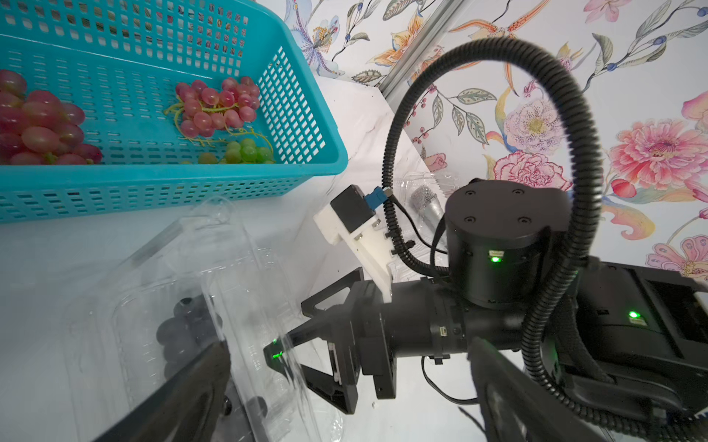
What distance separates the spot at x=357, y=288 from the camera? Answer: Its depth is about 0.201 meters.
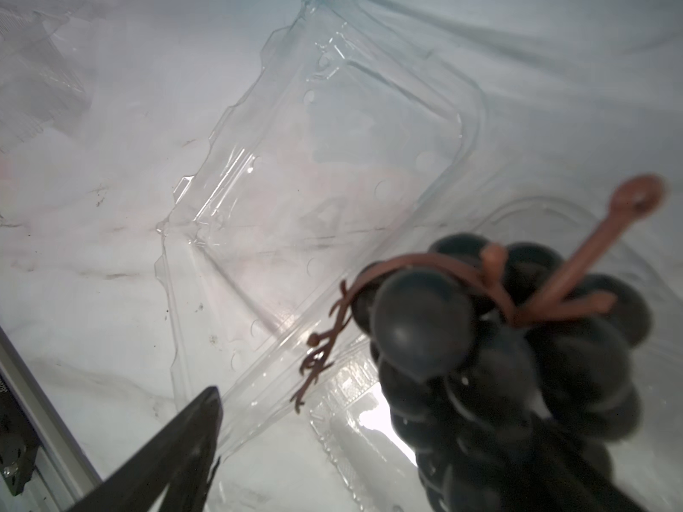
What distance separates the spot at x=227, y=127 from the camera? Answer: Its depth is about 0.183 meters.
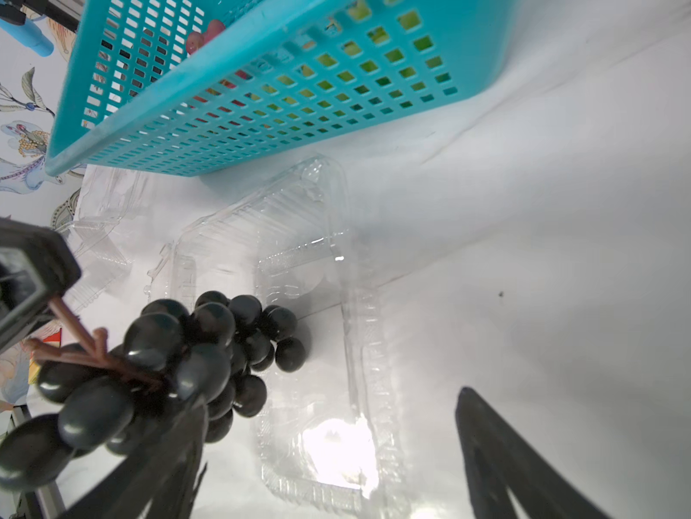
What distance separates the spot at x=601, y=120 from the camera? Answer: Its depth is about 0.122 meters.
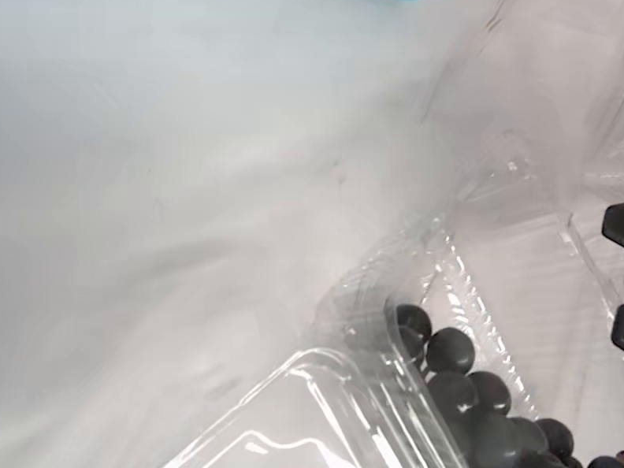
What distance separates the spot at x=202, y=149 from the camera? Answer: Its depth is about 0.197 meters.
